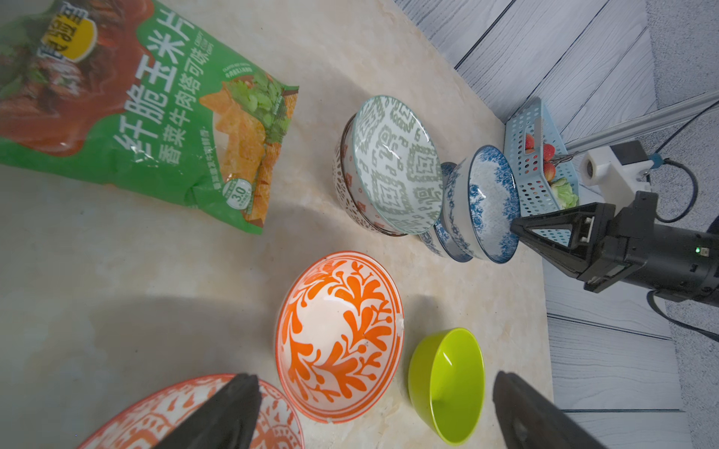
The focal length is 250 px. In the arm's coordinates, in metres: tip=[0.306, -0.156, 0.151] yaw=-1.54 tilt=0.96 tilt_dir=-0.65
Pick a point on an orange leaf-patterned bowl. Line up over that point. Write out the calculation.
Orange leaf-patterned bowl: at (118, 432)
Where the gripper would land: (276, 344)
Error right in the image ≈ -0.068 m
Error up in the image ≈ -0.030 m
Image right, in the arm's axes = (cos(yaw), sin(yaw)) = (cos(-1.54), sin(-1.54)) = (0.031, -1.000)
Image up, in the arm's axes = (-sin(yaw), cos(yaw)) = (1.000, 0.031)
Move = error right × image right + error up × image up = -0.068 × (0.031, -1.000) + (-0.030) × (1.000, 0.031) = (-0.032, 0.067) m
Goal = tip + move = (0.306, -0.156) + (-0.032, 0.067) = (0.274, -0.089) m
Length of the move = √((-0.032)² + 0.067²) = 0.074 m
Lined up already (within 0.02 m)? 0.074 ≥ 0.02, so no
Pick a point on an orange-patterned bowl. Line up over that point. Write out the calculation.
Orange-patterned bowl: at (340, 324)
Where the gripper would land: (276, 344)
Error right in the image ≈ 0.075 m
Error up in the image ≈ 0.003 m
Image right, in the arm's axes = (cos(yaw), sin(yaw)) = (cos(-1.54), sin(-1.54)) = (0.031, -1.000)
Image up, in the arm's axes = (-sin(yaw), cos(yaw)) = (1.000, 0.031)
Move = error right × image right + error up × image up = 0.075 × (0.031, -1.000) + 0.003 × (1.000, 0.031) = (0.005, -0.075) m
Goal = tip + move = (0.306, -0.156) + (0.005, -0.075) = (0.311, -0.231) m
Length of the move = √(0.005² + (-0.075)²) = 0.075 m
Lined up already (within 0.02 m)? 0.075 ≥ 0.02, so no
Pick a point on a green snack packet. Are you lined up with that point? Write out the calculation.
Green snack packet: at (133, 103)
Where the gripper would land: (276, 344)
Error right in the image ≈ -0.085 m
Error up in the image ≈ 0.124 m
Image right, in the arm's axes = (cos(yaw), sin(yaw)) = (cos(-1.54), sin(-1.54)) = (0.031, -1.000)
Image up, in the arm's axes = (-sin(yaw), cos(yaw)) = (1.000, 0.031)
Move = error right × image right + error up × image up = -0.085 × (0.031, -1.000) + 0.124 × (1.000, 0.031) = (0.121, 0.089) m
Goal = tip + move = (0.306, -0.156) + (0.121, 0.089) = (0.427, -0.067) m
Length of the move = √(0.121² + 0.089²) = 0.150 m
Lined up (within 0.02 m)? 0.150 ≥ 0.02, so no
